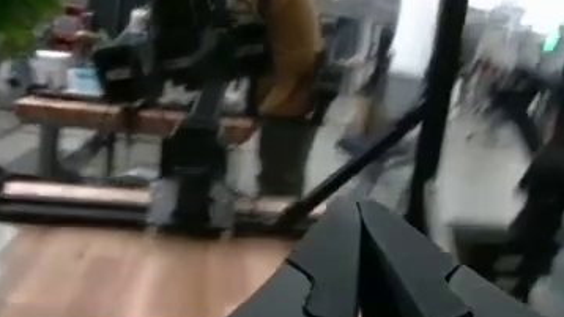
camera range to the spot at column 186, row 227 = 80.4 centimeters
camera range to the spot at column 153, row 32 = 56.7 centimeters
camera range to the spot at column 413, row 21 = 429.0 centimeters
camera range to the spot at column 103, row 275 = 64.5 centimeters
camera range to the spot at column 307, row 246 = 8.0 centimeters
camera range to the spot at column 353, row 243 = 8.1 centimeters
dist the spot at column 353, row 243 to the spot at column 199, row 160 = 70.5 centimeters
the spot at column 199, row 160 camera depth = 77.4 centimeters
